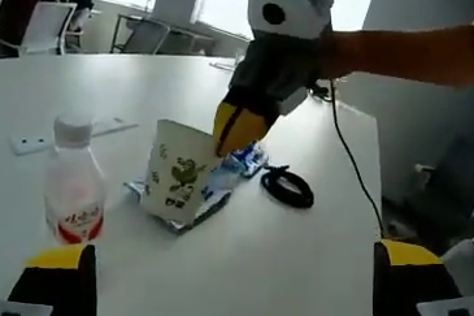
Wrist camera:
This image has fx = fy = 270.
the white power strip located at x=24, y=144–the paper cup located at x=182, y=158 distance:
361 mm
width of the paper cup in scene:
51 mm
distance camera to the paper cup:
221 mm
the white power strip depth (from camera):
375 mm
